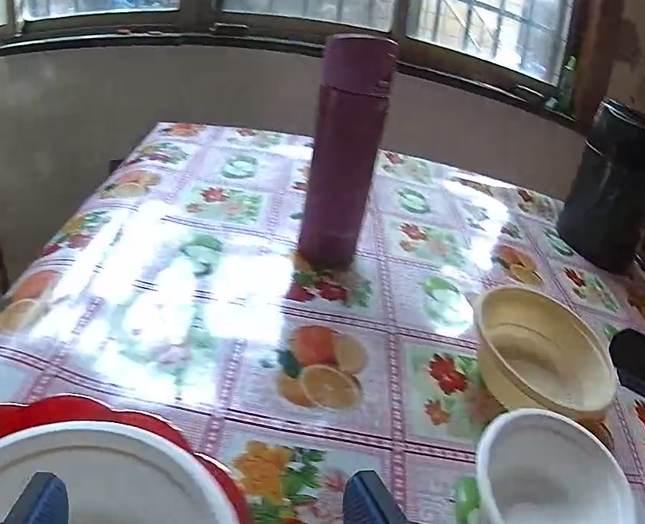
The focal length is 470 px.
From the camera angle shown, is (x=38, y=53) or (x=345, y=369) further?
(x=38, y=53)

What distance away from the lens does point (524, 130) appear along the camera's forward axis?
138.3cm

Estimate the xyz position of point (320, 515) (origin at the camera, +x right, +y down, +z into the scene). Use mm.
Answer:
(5, 141, 240)

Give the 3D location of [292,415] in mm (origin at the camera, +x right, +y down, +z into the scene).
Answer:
(-18, 101, 301)

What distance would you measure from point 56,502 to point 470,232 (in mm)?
598

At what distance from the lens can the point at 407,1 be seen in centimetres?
131.6

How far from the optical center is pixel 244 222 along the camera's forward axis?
0.52 meters

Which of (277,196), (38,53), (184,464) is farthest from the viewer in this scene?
(38,53)

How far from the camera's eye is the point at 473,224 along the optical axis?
25.15 inches

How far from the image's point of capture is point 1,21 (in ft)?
4.14

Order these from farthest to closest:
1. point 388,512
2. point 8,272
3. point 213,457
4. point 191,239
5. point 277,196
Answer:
point 8,272
point 277,196
point 191,239
point 213,457
point 388,512

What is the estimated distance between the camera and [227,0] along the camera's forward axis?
54.41 inches

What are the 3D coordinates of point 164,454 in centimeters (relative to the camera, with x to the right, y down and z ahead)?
(-6.5, 8.0, 17.7)

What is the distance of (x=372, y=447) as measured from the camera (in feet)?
0.95

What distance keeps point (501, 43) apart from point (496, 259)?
128.9 centimetres

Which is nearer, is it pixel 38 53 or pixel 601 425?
pixel 601 425

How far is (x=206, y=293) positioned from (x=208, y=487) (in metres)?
0.24

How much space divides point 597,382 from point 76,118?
153.0 centimetres

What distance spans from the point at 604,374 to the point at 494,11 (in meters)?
1.51

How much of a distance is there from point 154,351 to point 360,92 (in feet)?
0.87

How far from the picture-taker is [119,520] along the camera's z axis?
172 mm

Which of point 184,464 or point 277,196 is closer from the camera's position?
point 184,464

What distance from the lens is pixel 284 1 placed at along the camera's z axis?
1.42m
